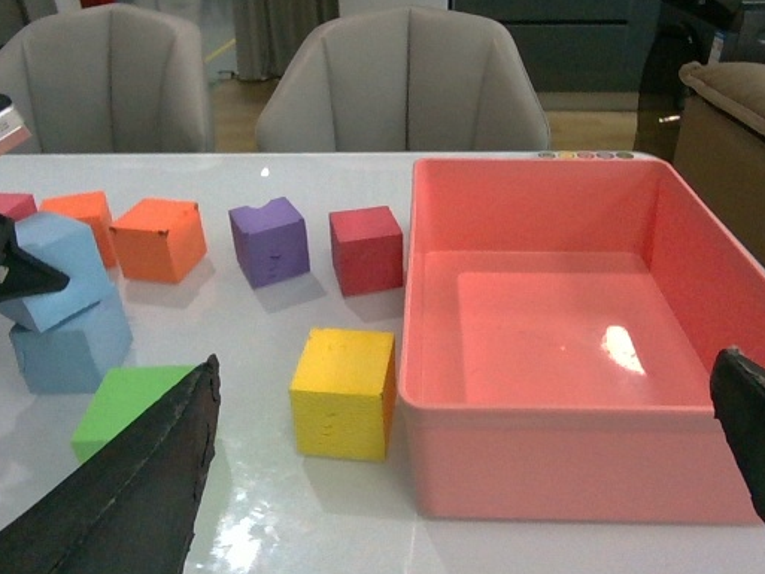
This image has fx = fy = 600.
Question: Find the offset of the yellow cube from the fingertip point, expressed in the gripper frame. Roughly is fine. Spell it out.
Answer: Left by four centimetres, down by twenty centimetres, forward by twenty centimetres.

